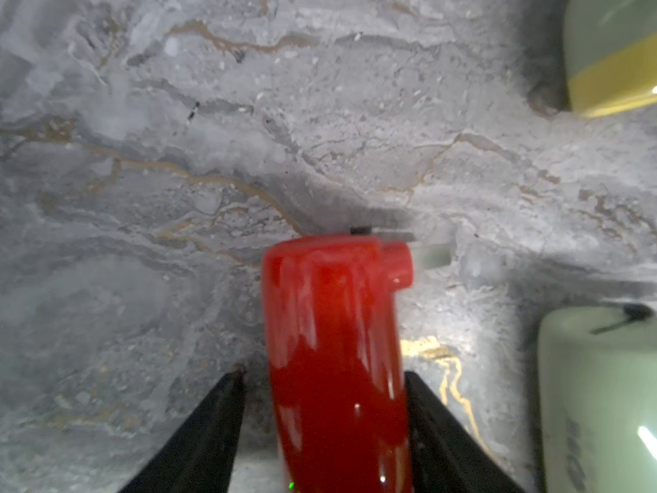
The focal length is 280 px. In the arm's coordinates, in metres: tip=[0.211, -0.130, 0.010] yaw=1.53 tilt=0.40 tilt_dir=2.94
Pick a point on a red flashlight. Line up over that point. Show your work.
Red flashlight: at (329, 324)
Spot straight below the gripper: (321, 388)
Gap right in the image: about 0.000 m
Gap up in the image: about 0.032 m
Image right, in the arm's axes = (cos(yaw), sin(yaw)) = (cos(1.53), sin(1.53)) = (0.041, 0.999)
Image up, in the arm's axes = (-sin(yaw), cos(yaw)) = (-0.999, 0.041)
Move = gap right * image right + gap up * image up = 0.000 * (0.041, 0.999) + 0.032 * (-0.999, 0.041) = (-0.032, 0.001) m
New position = tip + move = (0.211, -0.130) + (-0.032, 0.001) = (0.179, -0.129) m
Distance to move = sqrt((-0.032)^2 + 0.001^2) = 0.032 m
Already lined up (within 0.02 m)? 0.032 >= 0.02, so no
